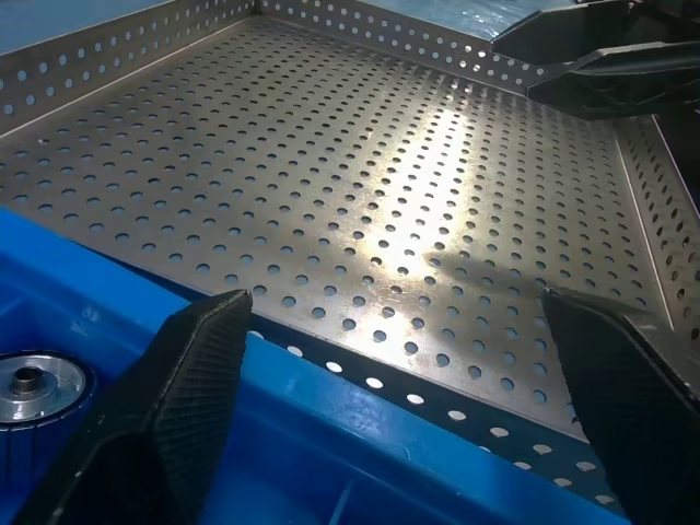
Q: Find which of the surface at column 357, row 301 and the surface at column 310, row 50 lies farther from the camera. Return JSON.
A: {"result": "surface at column 310, row 50"}
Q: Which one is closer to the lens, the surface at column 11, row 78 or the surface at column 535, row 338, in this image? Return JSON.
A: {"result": "surface at column 535, row 338"}
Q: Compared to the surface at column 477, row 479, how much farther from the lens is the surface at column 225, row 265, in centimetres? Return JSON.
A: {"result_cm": 12.1}
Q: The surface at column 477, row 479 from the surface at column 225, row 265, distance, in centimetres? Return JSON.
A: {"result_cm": 15.9}
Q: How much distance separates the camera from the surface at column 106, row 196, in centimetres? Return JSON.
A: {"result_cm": 23.8}
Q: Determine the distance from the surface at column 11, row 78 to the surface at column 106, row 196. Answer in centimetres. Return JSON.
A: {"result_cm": 10.5}
